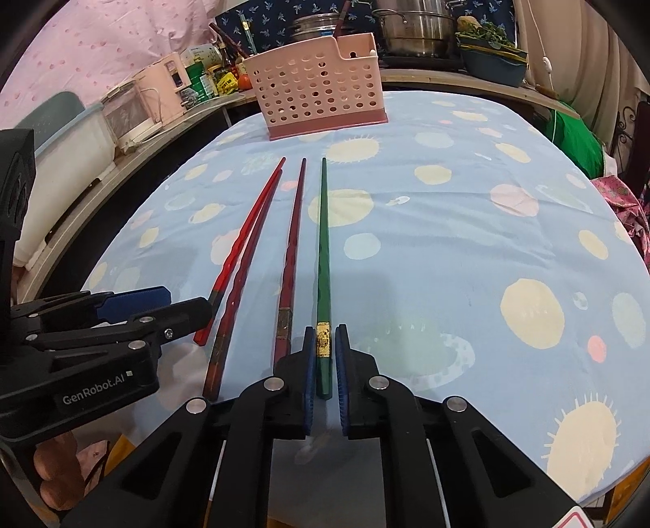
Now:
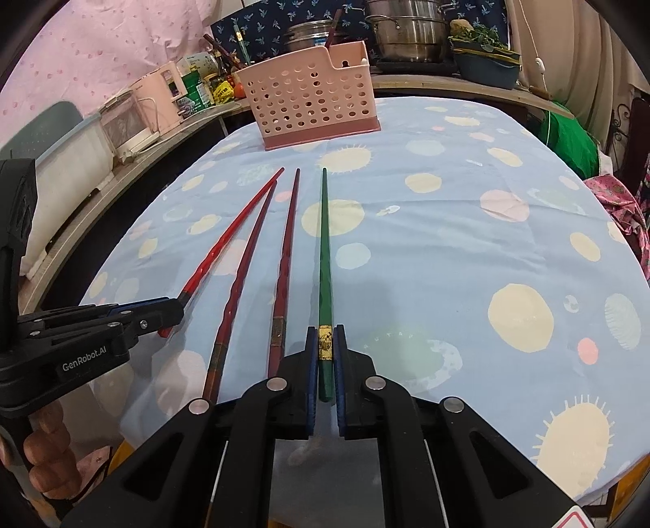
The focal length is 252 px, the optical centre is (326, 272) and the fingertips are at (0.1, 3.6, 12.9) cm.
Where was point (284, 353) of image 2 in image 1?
[290, 346]
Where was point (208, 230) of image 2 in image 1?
[211, 219]
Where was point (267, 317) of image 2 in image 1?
[272, 309]
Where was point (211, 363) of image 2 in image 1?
[212, 355]
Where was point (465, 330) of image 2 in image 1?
[477, 324]
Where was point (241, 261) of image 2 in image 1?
[245, 250]
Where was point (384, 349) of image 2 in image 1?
[394, 342]
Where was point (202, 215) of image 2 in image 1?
[205, 204]
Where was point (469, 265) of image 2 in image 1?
[480, 258]
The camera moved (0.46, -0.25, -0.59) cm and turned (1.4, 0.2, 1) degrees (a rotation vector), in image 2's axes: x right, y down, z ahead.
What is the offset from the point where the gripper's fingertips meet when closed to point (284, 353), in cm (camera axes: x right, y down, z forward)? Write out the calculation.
Same point in image 1: (290, 346)
Lens distortion: small
Without the rotation = (290, 346) rotated by (-1.4, -0.2, -1) degrees = (290, 353)
Disparity in x = 290 - 284 = 6 px, too small to triangulate
Depth by eye ≈ 13.6 cm
Right of the camera ≈ -2.4 cm
Down from the camera ≈ 4.6 cm
From the fingertips = (right, down, depth) - fingertips = (-2.4, 4.6, 13.6) - (0.1, 3.6, 12.9) = (-2.5, 1.0, 0.7) cm
Would closing now pinch that exact spot? maybe
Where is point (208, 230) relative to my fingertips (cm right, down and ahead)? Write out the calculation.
Same point in image 1: (211, 219)
Lens distortion: small
Without the rotation = (211, 219) rotated by (-1.4, -0.2, -1) degrees = (210, 227)
Disparity in y = 227 - 230 = -3 px, too small to triangulate
Depth by eye ≈ 24.3 cm
Right of the camera ≈ -12.5 cm
Down from the camera ≈ -4.5 cm
From the fingertips = (right, down, depth) - fingertips = (-12.5, -4.5, 24.3) - (0.1, 3.6, 12.9) = (-12.6, -8.1, 11.4) cm
Would closing now pinch that exact spot? no
